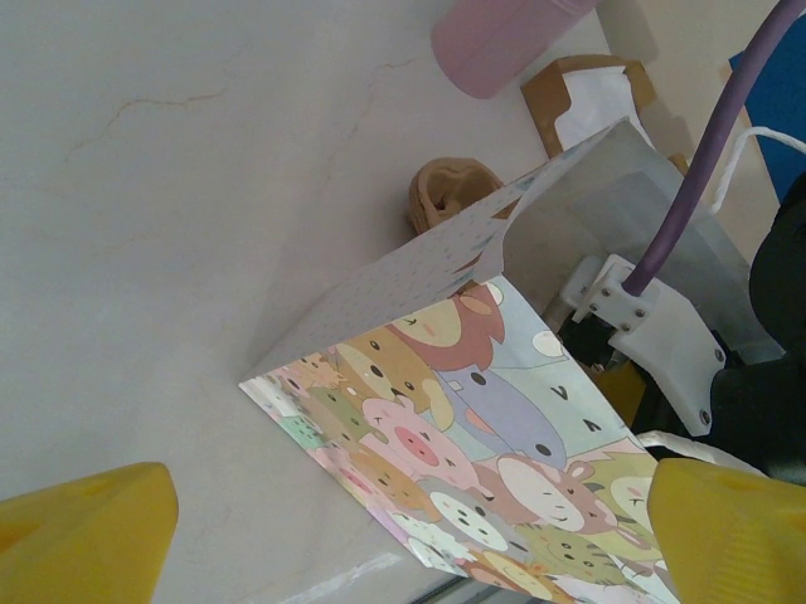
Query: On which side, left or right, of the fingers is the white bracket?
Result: right
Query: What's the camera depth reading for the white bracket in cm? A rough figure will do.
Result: 20 cm
